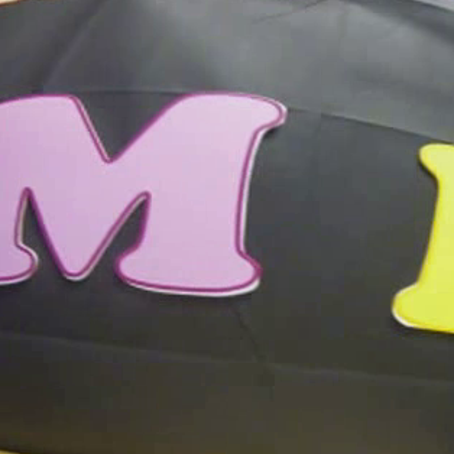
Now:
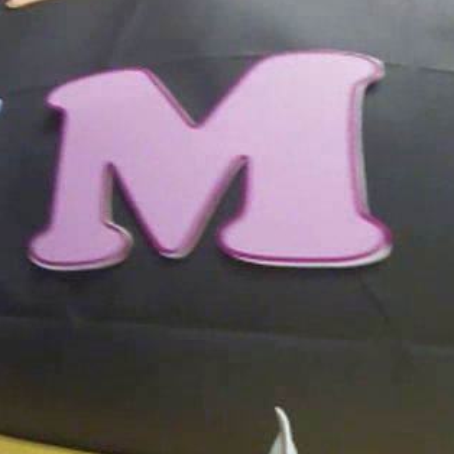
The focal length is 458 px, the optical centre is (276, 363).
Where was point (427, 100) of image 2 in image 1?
[319, 146]
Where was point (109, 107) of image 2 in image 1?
[35, 133]
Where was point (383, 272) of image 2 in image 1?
[253, 301]
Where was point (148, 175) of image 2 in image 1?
[60, 203]
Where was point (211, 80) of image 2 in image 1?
[132, 114]
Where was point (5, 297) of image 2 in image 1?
out of view
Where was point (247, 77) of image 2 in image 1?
[163, 116]
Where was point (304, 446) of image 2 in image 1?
[179, 447]
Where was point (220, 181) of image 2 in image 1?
[123, 213]
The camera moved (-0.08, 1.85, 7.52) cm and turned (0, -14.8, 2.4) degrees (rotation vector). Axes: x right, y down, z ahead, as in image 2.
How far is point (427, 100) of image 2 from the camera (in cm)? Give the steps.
Same point in image 1: (319, 146)
Lens distortion: too large to triangulate
Depth ~ 37.0 cm
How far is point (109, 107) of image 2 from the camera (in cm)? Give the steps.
Same point in image 1: (35, 133)
Lens distortion: too large to triangulate
Depth ~ 40.2 cm
